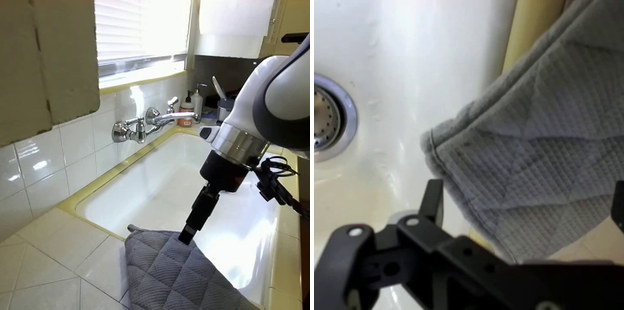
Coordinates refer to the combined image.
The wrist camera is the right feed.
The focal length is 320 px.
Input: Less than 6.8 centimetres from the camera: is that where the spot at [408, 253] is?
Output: no
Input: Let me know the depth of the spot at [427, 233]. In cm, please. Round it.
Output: 11 centimetres
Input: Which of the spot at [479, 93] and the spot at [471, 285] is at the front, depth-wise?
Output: the spot at [471, 285]
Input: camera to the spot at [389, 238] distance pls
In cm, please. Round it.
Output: 11 centimetres
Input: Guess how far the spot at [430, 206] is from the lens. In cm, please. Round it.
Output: 13 centimetres
